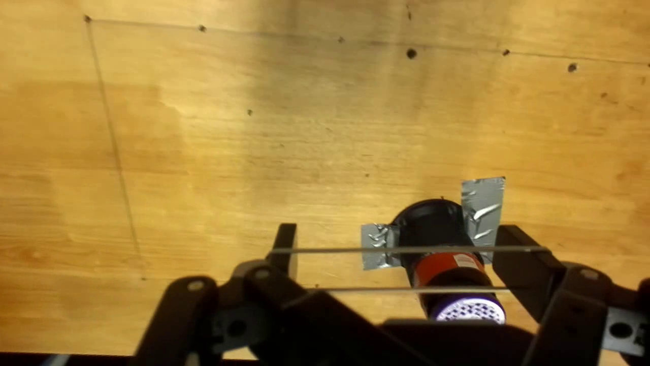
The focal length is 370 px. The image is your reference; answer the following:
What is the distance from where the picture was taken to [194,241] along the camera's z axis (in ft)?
1.470

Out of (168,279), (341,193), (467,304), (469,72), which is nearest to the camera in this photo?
(467,304)

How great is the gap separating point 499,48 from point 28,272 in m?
0.602

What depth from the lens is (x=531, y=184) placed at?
422mm

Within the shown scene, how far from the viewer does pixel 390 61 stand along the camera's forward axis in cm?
35.6

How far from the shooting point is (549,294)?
123 millimetres

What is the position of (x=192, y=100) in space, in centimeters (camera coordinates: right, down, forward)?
(-13.4, -8.4, 37.2)

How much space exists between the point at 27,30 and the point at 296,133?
0.263m

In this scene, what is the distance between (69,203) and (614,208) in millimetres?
633

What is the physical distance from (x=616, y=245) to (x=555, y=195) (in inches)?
4.91

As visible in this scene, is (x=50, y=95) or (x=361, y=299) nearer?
(x=50, y=95)

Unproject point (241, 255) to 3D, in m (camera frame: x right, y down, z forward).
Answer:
(-0.105, 0.087, 0.458)

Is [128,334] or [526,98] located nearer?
[526,98]

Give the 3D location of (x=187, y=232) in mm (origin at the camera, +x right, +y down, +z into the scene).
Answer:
(-165, 56, 442)

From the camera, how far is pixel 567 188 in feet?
1.395

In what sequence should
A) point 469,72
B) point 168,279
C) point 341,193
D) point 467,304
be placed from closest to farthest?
point 467,304 → point 469,72 → point 341,193 → point 168,279

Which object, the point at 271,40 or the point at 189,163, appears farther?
the point at 189,163

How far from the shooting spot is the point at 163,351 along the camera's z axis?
0.083 m

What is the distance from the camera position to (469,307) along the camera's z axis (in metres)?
0.321

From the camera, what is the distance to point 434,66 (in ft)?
1.178

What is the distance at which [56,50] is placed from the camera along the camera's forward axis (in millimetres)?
350

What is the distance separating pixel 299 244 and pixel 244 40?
0.237 meters

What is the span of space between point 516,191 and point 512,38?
6.67 inches
